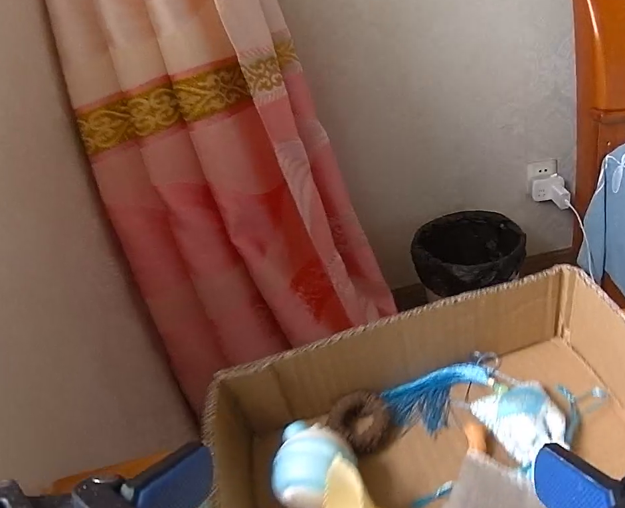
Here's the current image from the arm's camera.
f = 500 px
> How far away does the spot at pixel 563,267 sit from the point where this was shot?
12.1 inches
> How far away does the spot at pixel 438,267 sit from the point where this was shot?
38.6 inches
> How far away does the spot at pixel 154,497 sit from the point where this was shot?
4.0 inches
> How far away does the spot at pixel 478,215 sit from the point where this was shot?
43.9 inches
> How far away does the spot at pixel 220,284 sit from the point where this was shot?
26.9 inches
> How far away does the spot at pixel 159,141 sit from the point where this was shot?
23.7 inches
